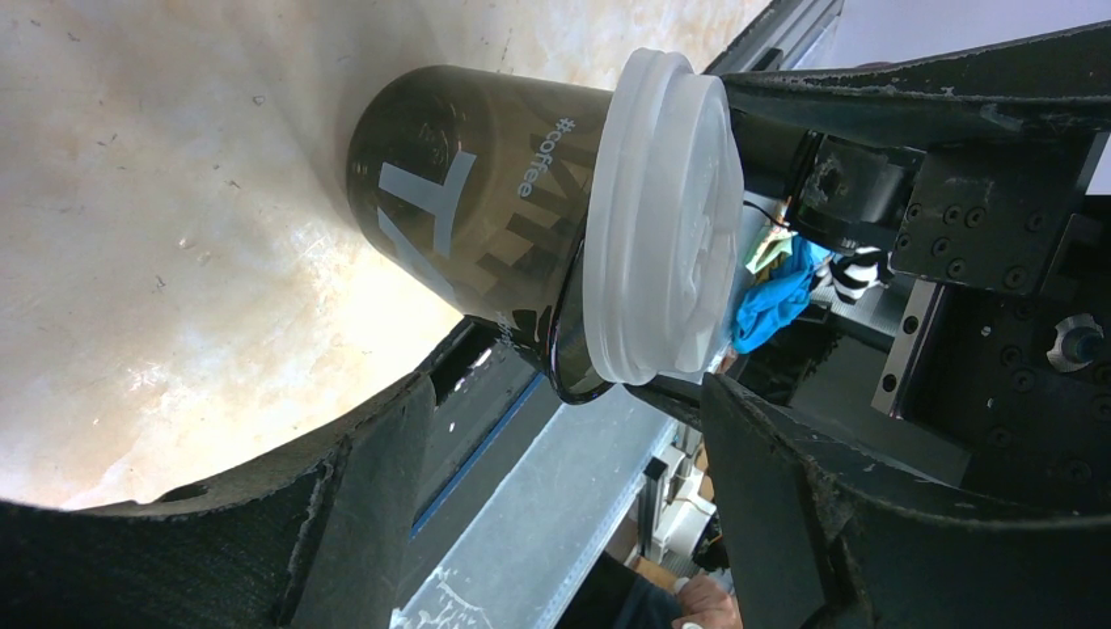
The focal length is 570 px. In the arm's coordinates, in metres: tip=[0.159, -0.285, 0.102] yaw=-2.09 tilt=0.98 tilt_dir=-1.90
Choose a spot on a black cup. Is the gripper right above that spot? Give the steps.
Black cup: pixel (472, 153)
Where the gripper would land: (564, 388)
Offset right in the picture ≈ 0.011 m (measured in the arm's xy plane; from this camera angle, the point appears left of the landing spot)
Offset up in the picture ≈ 0.053 m
Picture right, in the arm's axes = (cos(yaw), sin(yaw)) = (cos(-2.09), sin(-2.09)) = (-0.496, -0.868)
Picture up, in the arm's axes = (-sin(yaw), cos(yaw)) = (0.868, -0.496)
Move = offset right × picture right + offset up × picture up = 0.011 × (-0.496, -0.868) + 0.053 × (0.868, -0.496) = (0.041, -0.036) m
Goal = tip + move = (0.159, -0.285) + (0.041, -0.036) = (0.200, -0.321) m
Length of the move = √(0.041² + (-0.036)²) = 0.055 m
Lined up (within 0.02 m)? 0.055 ≥ 0.02, so no
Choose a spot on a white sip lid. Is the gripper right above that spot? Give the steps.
White sip lid: pixel (668, 180)
Where the gripper would land: (564, 388)
Offset right in the picture ≈ 0.018 m
Offset up in the picture ≈ 0.057 m
Picture right, in the arm's axes = (cos(yaw), sin(yaw)) = (cos(-2.09), sin(-2.09)) = (-0.496, -0.868)
Picture up, in the arm's axes = (-sin(yaw), cos(yaw)) = (0.868, -0.496)
Move = offset right × picture right + offset up × picture up = 0.018 × (-0.496, -0.868) + 0.057 × (0.868, -0.496) = (0.041, -0.044) m
Goal = tip + move = (0.159, -0.285) + (0.041, -0.044) = (0.200, -0.329) m
Length of the move = √(0.041² + (-0.044)²) = 0.060 m
Lined up (within 0.02 m)? 0.060 ≥ 0.02, so no
